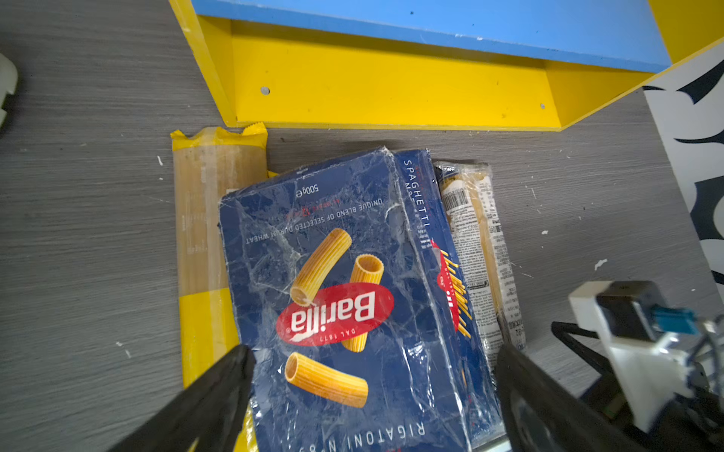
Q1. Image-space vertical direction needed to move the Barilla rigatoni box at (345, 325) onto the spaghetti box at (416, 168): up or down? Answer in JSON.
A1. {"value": "up"}

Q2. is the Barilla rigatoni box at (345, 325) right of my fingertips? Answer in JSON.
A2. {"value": false}

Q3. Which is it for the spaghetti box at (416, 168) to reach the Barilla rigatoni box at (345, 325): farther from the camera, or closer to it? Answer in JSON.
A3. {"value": "closer"}

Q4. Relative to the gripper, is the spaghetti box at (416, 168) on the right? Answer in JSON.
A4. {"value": true}

